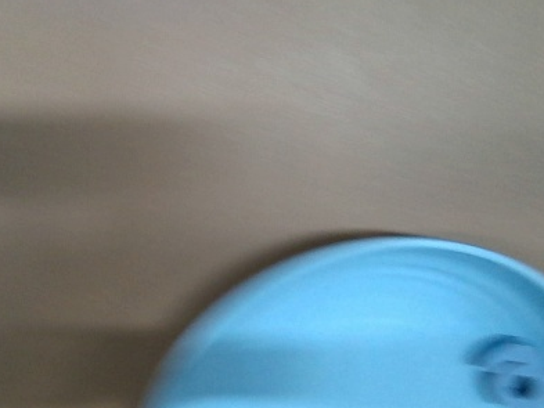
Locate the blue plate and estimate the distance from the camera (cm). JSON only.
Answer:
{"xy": [316, 376], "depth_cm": 22.6}

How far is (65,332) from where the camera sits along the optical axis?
0.208 metres

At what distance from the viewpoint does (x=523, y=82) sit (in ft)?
0.734

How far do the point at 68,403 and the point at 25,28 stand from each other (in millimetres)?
150

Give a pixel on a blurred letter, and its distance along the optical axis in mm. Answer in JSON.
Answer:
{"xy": [511, 375], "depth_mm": 235}

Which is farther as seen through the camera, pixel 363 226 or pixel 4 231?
pixel 363 226

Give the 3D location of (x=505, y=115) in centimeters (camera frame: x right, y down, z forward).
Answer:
(9.1, -3.4, 22.5)

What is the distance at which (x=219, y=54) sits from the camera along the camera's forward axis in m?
0.203

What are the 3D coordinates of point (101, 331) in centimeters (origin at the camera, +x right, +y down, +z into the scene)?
(-7.0, 5.2, 21.1)

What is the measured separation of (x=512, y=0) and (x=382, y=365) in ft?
0.496

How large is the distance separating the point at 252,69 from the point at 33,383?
0.510 feet

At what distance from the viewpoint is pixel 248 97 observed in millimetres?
207

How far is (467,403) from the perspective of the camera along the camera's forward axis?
239 millimetres

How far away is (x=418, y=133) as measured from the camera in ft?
0.722

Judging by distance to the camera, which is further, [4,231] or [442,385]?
[442,385]

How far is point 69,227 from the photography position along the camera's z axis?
20.3cm

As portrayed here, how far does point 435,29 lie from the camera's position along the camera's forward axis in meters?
0.215

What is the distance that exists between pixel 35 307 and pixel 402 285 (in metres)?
0.150
